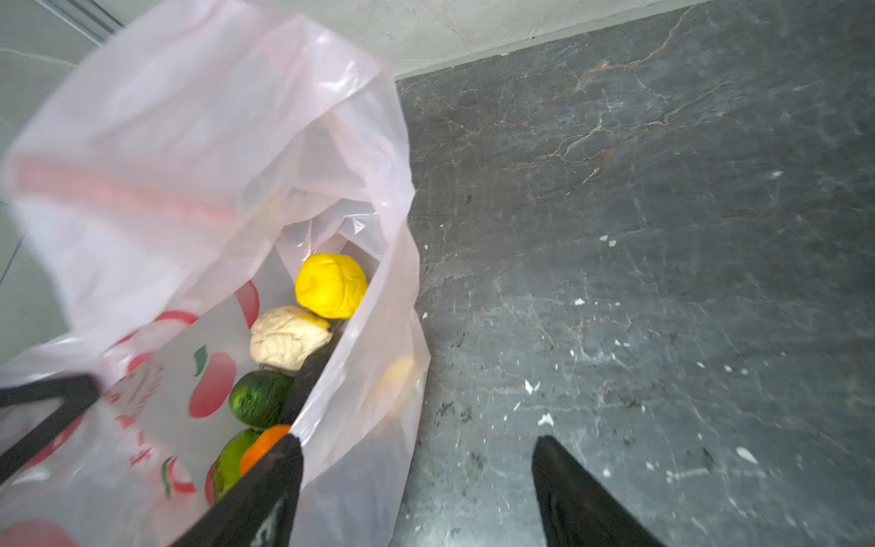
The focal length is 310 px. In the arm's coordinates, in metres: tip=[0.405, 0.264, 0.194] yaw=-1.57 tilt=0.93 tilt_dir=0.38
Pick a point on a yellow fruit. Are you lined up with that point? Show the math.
Yellow fruit: pixel (329, 283)
Spot straight below the gripper: (517, 420)
Gap right in the image ≈ -0.157 m
Gap up in the image ≈ 0.116 m
Image right, in the arm's axes = (cos(yaw), sin(yaw)) = (cos(-1.57), sin(-1.57)) = (0.001, -1.000)
Image up, in the arm's axes = (-sin(yaw), cos(yaw)) = (1.000, 0.001)
Move = gap right × image right + gap up × image up = -0.157 × (0.001, -1.000) + 0.116 × (1.000, 0.001) = (0.116, 0.157) m
Target = tip + move = (0.405, 0.264) + (0.116, 0.157) = (0.521, 0.421) m
Distance to move = √(0.116² + 0.157²) = 0.195 m
Lined up (within 0.02 m)? 0.195 ≥ 0.02, so no
